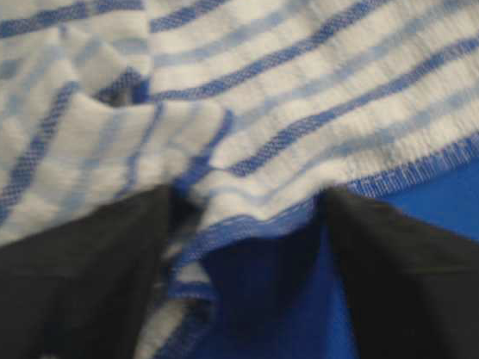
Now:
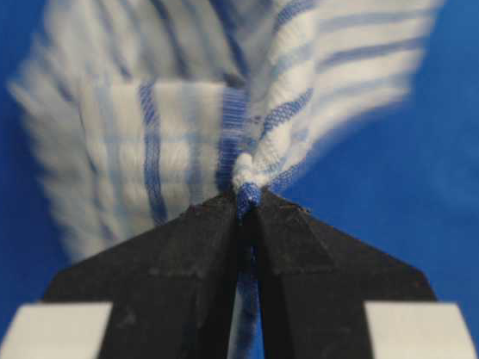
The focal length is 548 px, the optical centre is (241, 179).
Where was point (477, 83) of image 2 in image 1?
out of view
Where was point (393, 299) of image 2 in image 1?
on the gripper
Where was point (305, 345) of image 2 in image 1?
on the gripper
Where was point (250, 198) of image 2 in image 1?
moved
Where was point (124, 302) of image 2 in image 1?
on the gripper
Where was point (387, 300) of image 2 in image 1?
on the gripper
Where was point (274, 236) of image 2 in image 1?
on the gripper
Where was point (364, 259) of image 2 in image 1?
on the gripper
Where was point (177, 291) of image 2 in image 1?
on the gripper
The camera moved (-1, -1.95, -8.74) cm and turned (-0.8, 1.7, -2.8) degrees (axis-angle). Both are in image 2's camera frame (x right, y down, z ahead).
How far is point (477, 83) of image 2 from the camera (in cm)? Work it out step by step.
Match in image 1: out of view, so can't triangulate
Depth ~ 26.2 cm
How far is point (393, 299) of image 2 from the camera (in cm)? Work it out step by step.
Match in image 1: it moves with the camera, so can't triangulate
Depth ~ 8.7 cm
